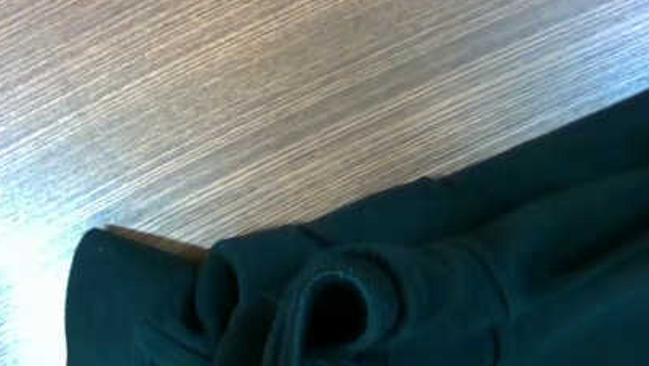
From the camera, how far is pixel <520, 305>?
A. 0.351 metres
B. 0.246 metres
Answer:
B. 0.246 metres
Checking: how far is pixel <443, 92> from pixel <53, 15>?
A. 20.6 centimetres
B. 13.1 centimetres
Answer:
A. 20.6 centimetres
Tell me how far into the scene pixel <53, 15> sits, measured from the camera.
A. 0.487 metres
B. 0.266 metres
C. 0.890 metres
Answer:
B. 0.266 metres
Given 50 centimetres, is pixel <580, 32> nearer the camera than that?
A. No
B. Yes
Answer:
B. Yes
